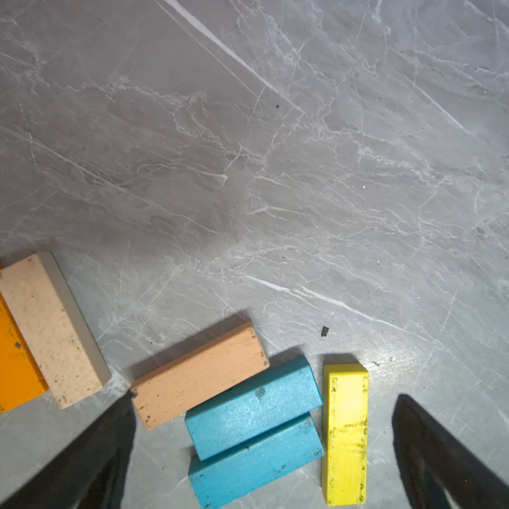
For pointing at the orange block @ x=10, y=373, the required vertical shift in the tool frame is down.
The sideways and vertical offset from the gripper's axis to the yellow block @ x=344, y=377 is 54 mm to the right and 74 mm down.
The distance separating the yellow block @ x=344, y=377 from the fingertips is 119 mm.
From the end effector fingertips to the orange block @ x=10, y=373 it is 176 mm.
